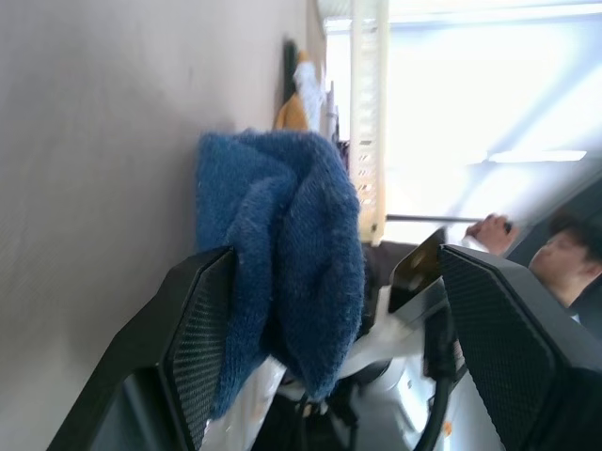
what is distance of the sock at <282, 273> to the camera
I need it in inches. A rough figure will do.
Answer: Its depth is about 4 inches.
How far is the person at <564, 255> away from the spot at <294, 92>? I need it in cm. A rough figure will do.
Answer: About 95 centimetres.
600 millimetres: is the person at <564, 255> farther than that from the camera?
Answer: Yes
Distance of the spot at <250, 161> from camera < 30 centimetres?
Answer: Yes
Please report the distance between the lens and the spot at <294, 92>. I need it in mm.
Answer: Its depth is about 322 millimetres.
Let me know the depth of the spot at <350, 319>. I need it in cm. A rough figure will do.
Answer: The spot at <350, 319> sits about 10 centimetres away.
